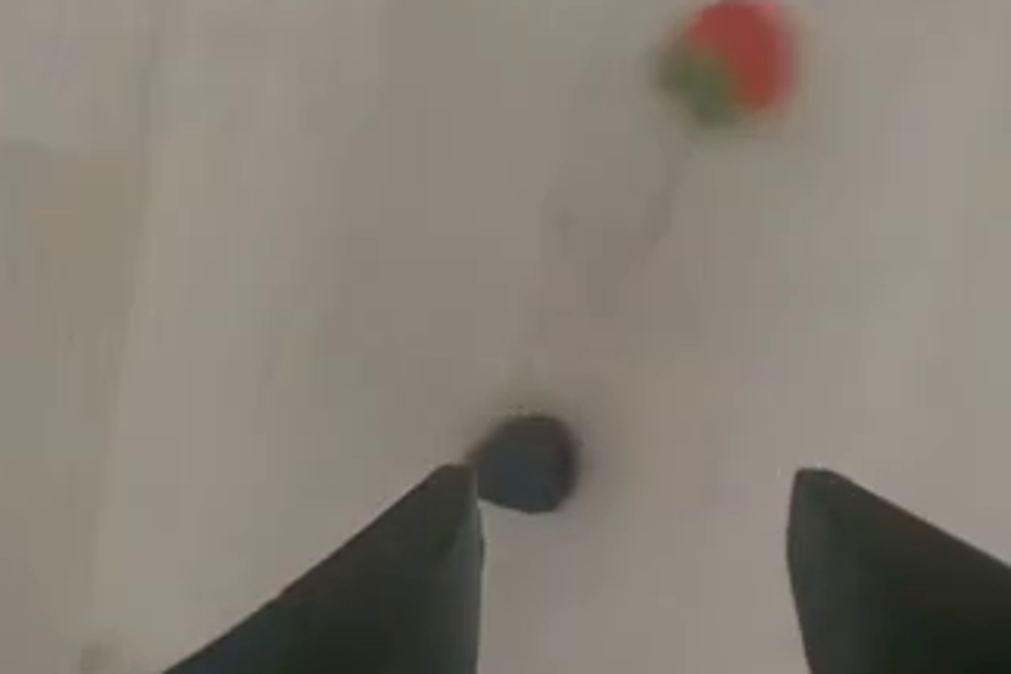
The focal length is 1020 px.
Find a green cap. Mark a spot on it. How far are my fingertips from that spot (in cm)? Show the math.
Where the fingertips would meet: pixel (624, 541), depth ≈ 10.9 cm
Green cap: pixel (731, 57), depth ≈ 22.5 cm
Forward = object depth - fingertip depth = 22.5 - 10.9 = 11.6 cm
Right of the fingertips ≈ 3.5 cm
Down from the fingertips ≈ -8.8 cm
Total distance = sqrt(forward^2 + right^2 + down^2) = sqrt(11.6^2 + 3.5^2 + (-8.8)^2) = 15.0 cm
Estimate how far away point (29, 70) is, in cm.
23.3
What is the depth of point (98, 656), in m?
0.26
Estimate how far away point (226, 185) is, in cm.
23.5
